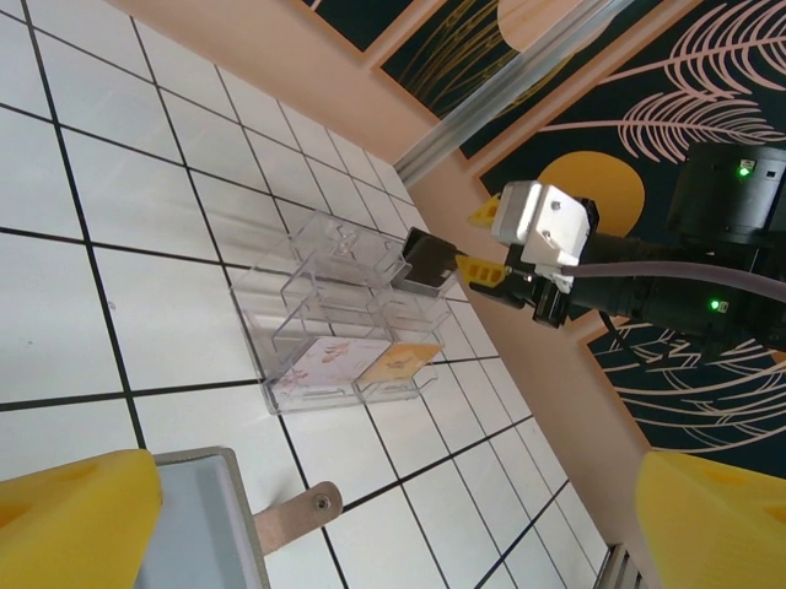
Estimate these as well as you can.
Q: Estimate how far the card holder at [195, 534] sits to the left or right of the gripper tips. Tell me briefly.
A: Close to 3.8 inches left.
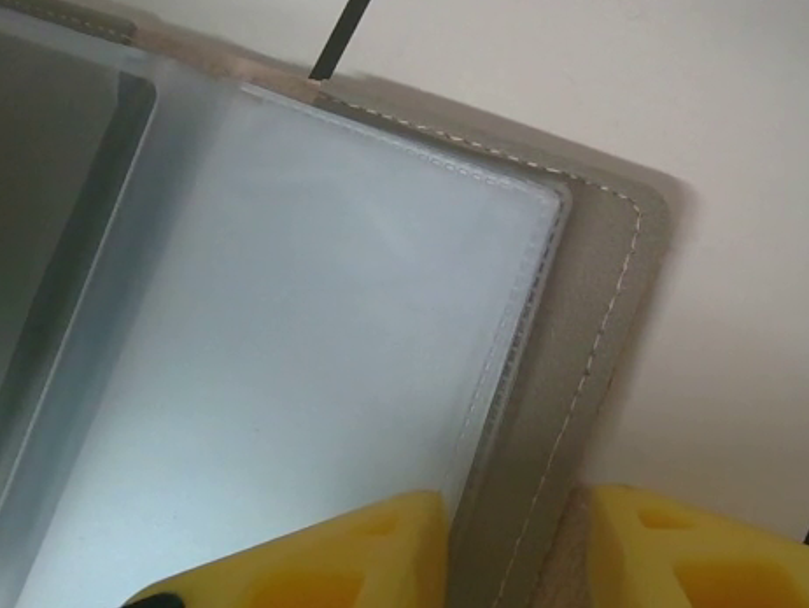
Q: Estimate how far the card holder at [601, 279] sits to the left or right of the gripper tips. Tell me briefly.
A: Close to 0.5 inches right.
